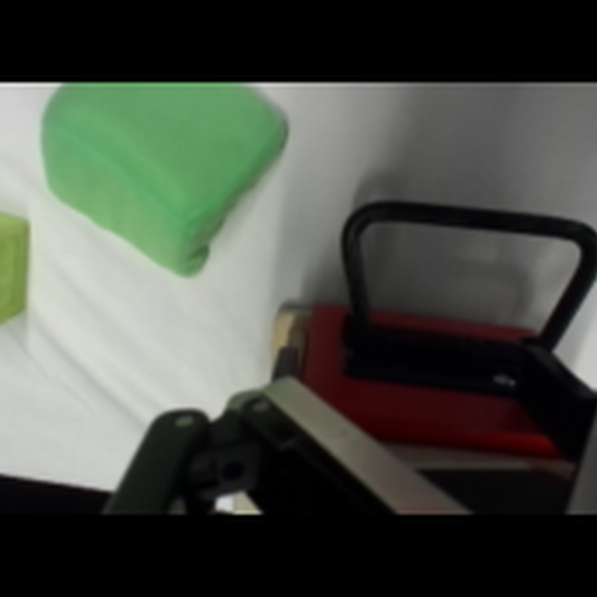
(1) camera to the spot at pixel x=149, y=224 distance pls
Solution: 19.2 centimeters
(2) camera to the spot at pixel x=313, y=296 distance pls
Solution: 23.5 centimeters
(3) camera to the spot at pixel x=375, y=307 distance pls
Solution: 23.2 centimeters
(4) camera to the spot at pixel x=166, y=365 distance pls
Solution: 25.9 centimeters
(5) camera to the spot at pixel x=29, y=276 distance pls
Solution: 24.8 centimeters
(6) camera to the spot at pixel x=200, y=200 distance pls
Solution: 18.0 centimeters
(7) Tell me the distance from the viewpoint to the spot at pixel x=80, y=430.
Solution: 28.2 centimeters
